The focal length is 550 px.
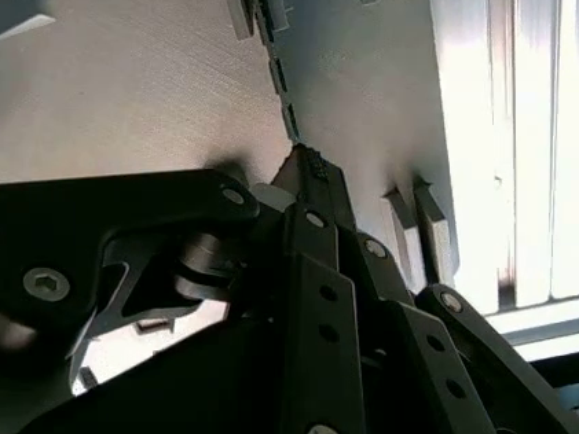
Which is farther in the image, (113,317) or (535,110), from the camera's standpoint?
(535,110)

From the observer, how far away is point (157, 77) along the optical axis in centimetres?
17.8

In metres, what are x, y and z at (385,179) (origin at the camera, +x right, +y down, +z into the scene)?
(0.036, -0.014, 0.203)

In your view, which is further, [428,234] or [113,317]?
[428,234]

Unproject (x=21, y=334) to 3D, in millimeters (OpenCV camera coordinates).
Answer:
(-35, 15, 70)

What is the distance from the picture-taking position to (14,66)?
17.3 centimetres

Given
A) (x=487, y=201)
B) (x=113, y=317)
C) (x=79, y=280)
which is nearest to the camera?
(x=79, y=280)

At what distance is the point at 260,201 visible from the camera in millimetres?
135

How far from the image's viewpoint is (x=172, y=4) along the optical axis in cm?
16.7

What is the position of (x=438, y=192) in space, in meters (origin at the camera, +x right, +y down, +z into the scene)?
(0.056, -0.009, 0.208)

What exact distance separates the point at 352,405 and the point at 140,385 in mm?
29

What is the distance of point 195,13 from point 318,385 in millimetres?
132

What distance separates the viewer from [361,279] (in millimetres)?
118

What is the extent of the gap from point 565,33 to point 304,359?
16.1 cm

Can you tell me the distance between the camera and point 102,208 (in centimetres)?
9.5

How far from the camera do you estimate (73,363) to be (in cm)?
8.0

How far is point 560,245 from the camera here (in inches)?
9.09

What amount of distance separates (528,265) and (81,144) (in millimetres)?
187

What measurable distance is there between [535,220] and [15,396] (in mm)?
205

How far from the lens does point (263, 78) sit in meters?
0.181

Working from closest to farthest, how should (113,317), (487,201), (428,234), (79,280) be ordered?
(79,280)
(113,317)
(428,234)
(487,201)

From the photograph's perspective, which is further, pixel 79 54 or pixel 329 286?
pixel 79 54
